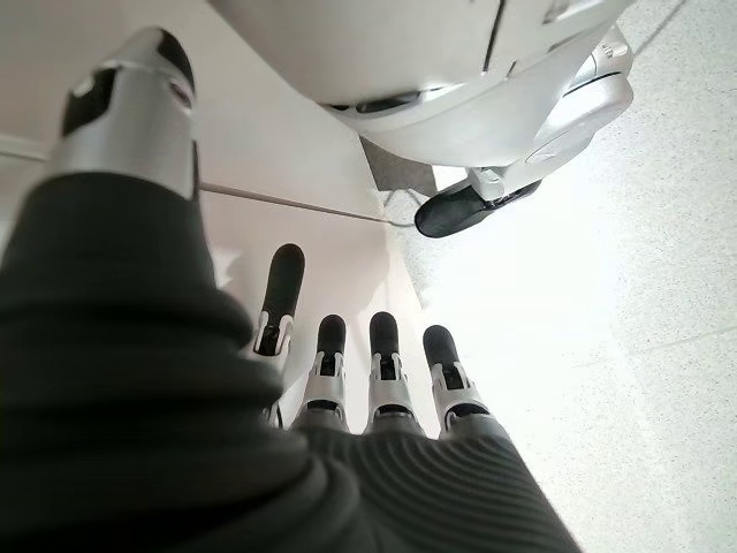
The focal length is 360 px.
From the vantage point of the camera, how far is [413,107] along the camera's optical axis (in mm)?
92

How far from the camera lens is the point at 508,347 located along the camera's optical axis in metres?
0.573

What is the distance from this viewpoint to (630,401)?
54.3 cm

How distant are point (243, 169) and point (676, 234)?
0.607m

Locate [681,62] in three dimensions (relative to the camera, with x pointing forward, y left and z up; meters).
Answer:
(0.491, -0.447, 0.258)

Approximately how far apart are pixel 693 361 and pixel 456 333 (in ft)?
1.037

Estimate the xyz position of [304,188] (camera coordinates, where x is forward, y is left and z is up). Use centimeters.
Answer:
(23.7, 2.7, 4.5)

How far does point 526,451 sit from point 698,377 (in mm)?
259

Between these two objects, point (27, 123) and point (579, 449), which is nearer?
point (27, 123)

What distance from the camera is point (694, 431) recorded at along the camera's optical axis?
52.8 centimetres

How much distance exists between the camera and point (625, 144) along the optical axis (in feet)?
1.683

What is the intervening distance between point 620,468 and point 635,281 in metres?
0.284

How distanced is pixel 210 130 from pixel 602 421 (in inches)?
26.30

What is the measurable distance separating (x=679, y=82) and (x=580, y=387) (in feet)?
1.460

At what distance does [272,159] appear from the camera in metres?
0.202

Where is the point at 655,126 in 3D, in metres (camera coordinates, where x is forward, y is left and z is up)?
(0.503, -0.422, 0.177)

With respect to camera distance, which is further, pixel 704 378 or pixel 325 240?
pixel 704 378

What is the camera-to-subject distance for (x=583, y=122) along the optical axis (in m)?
0.210

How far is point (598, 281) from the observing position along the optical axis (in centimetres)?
53.6

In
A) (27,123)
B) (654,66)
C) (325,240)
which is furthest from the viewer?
(654,66)

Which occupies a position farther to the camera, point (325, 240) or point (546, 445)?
point (546, 445)

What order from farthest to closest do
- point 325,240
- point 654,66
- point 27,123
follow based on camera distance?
point 654,66 > point 325,240 > point 27,123

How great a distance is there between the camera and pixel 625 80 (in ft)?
0.684
